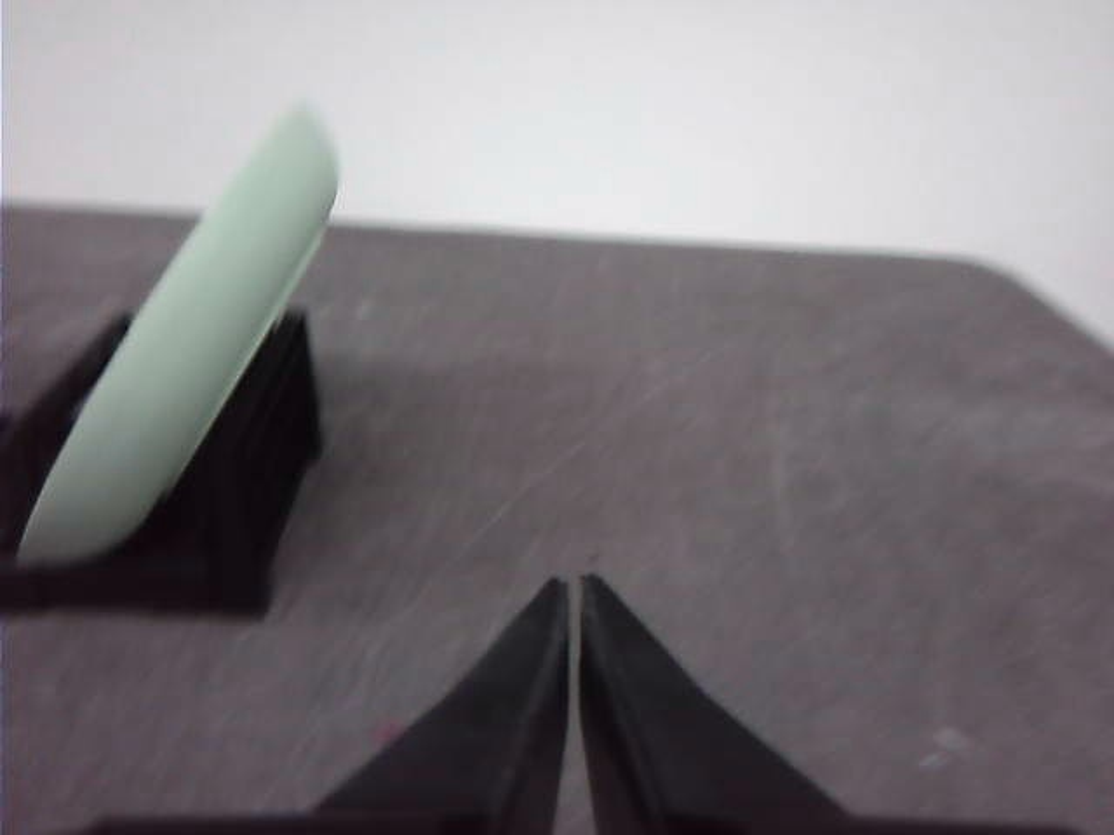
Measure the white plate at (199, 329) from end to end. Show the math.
True span ≈ 16.6 cm
Edges: (56, 561), (323, 129)
Span in the image = √((323 - 56)² + (561 - 129)²) = 508 px
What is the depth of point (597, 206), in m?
0.701
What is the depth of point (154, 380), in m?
0.216
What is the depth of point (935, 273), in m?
0.693
